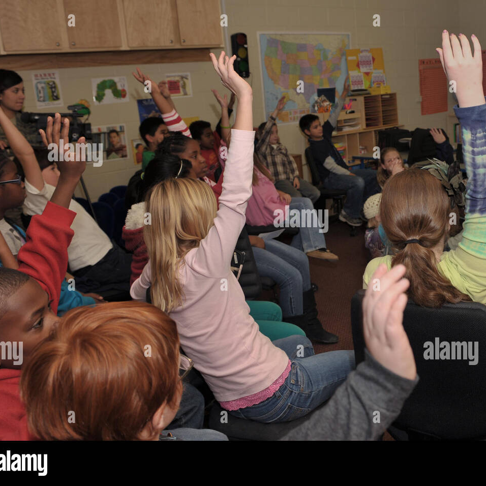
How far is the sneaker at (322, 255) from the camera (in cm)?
376.0
